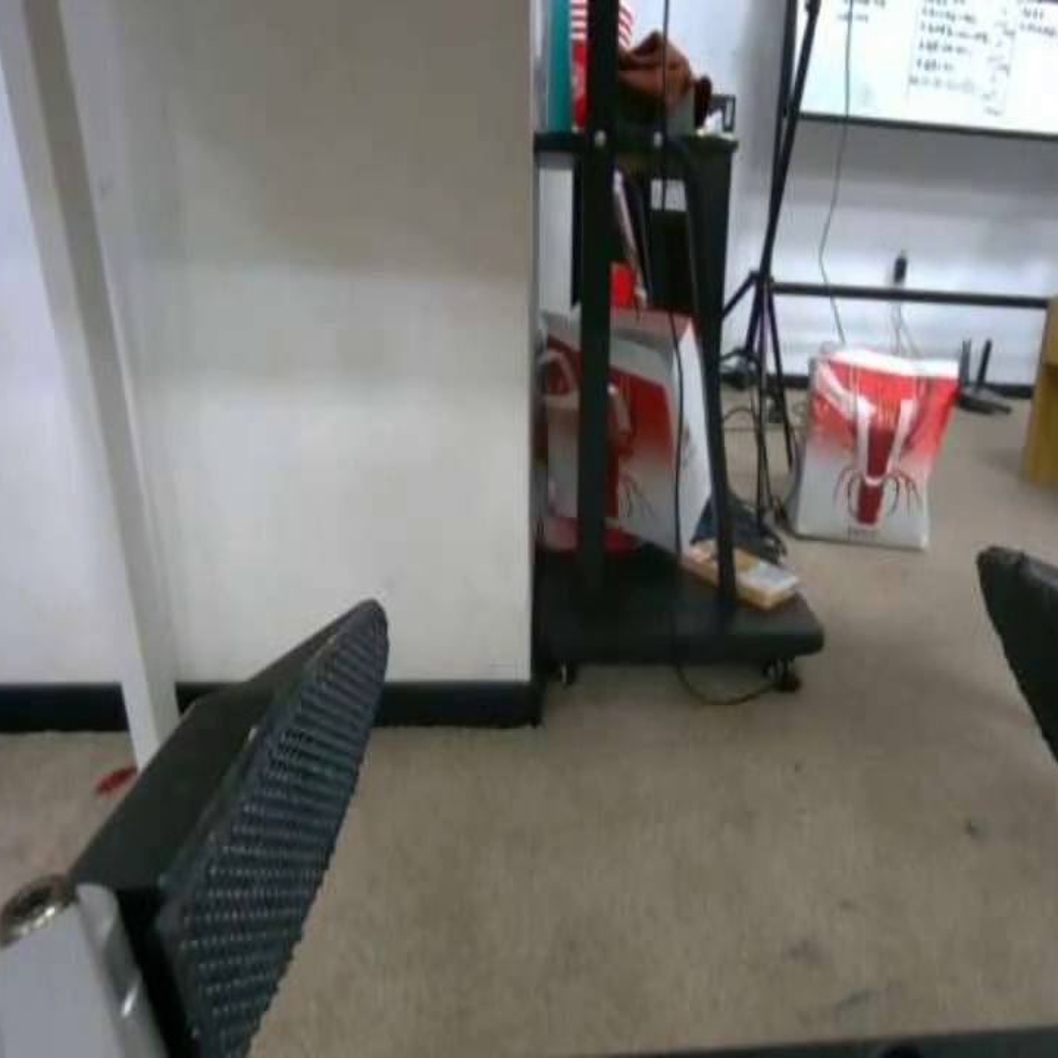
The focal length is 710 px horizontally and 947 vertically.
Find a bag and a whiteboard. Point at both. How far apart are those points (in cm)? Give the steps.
Bag: pixel (880, 409), depth ~ 147.5 cm
Whiteboard: pixel (1038, 68), depth ~ 254.4 cm
Gap in the image plane ~ 143.8 cm
Depth gap = 254.4 - 147.5 = 106.9 cm
Distance = sqrt(gap in the image plane**2 + depth gap**2) = sqrt(143.8**2 + 106.9**2) = 179.2 cm
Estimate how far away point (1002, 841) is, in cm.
81.7
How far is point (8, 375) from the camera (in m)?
0.770
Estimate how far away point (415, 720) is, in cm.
92.5
